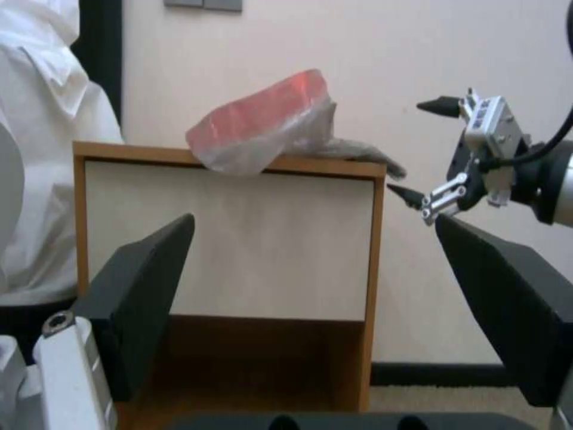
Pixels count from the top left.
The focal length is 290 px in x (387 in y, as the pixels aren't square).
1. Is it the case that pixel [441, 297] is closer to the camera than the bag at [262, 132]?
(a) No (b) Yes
a
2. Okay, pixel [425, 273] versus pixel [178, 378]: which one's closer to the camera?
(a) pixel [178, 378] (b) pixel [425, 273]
a
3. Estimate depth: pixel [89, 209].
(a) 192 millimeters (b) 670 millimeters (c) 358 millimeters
c
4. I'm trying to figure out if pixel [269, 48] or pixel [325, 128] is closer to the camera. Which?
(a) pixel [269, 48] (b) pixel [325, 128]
b
